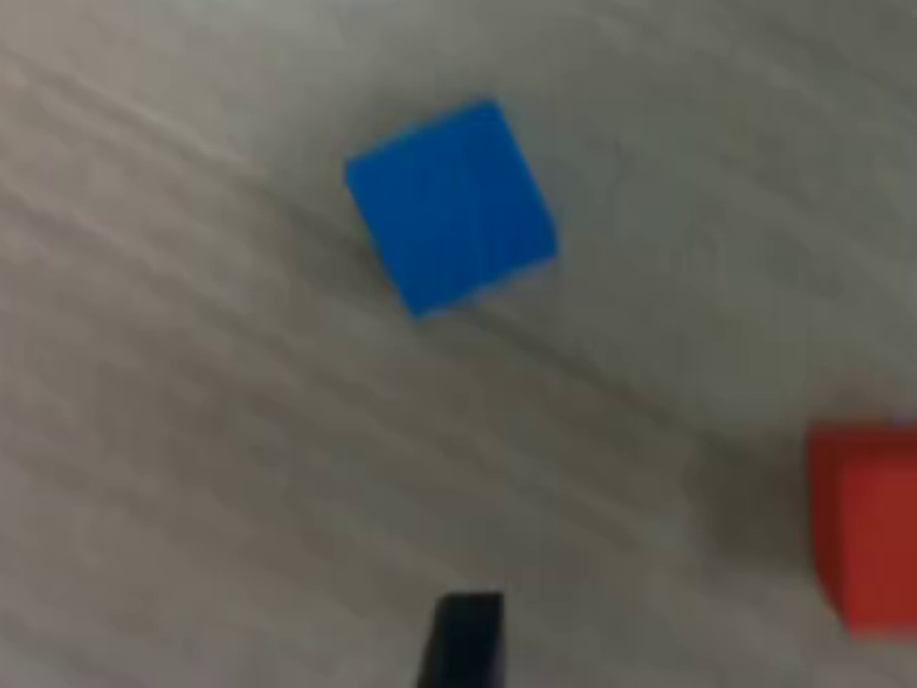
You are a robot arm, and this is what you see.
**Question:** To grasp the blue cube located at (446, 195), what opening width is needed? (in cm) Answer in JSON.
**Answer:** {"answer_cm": 2.5}

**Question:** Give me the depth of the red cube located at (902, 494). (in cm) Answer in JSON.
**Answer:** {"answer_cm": 20.3}

